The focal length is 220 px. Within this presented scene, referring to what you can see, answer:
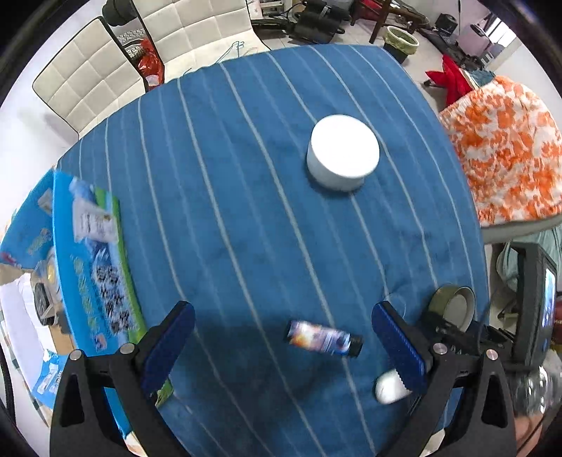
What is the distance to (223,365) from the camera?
0.646 ft

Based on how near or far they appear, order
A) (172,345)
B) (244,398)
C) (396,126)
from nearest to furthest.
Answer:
(172,345)
(244,398)
(396,126)

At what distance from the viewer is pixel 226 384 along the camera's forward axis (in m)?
0.195

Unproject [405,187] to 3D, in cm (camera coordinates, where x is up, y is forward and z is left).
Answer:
(5.9, 21.3, -14.2)

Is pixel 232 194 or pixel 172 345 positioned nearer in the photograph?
pixel 172 345

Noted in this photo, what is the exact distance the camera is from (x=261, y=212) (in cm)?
21.0

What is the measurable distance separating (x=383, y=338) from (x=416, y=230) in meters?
0.164

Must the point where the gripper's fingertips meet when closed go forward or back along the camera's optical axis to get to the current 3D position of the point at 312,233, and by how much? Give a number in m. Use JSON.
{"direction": "forward", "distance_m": 0.078}

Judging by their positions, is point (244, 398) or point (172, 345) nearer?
point (172, 345)

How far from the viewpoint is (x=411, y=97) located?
222 millimetres

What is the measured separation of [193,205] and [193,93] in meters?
0.158

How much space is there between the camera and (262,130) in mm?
216

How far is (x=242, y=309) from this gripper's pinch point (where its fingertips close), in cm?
8.9

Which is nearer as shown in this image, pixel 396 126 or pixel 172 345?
pixel 172 345

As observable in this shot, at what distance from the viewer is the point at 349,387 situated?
0.641 ft

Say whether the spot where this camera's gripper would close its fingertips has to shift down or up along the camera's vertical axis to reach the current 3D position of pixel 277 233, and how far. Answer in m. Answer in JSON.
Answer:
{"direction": "up", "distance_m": 0.040}

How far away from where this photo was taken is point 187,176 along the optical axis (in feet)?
0.694

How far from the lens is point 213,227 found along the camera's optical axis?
0.208 meters

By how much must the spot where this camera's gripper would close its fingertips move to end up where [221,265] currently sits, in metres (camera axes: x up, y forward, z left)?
(0.009, 0.075, 0.059)

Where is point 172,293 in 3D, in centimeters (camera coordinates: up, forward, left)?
(-5.7, 20.2, 11.6)

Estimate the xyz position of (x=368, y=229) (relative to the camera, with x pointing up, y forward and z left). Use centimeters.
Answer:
(1.0, 20.9, -8.9)

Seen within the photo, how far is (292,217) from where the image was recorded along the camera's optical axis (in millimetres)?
210

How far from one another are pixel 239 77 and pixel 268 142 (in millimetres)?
115

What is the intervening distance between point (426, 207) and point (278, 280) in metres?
0.189

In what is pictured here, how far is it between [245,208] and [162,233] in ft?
0.315

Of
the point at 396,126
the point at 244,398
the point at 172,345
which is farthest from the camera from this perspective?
the point at 396,126

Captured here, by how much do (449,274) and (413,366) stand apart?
21.3cm
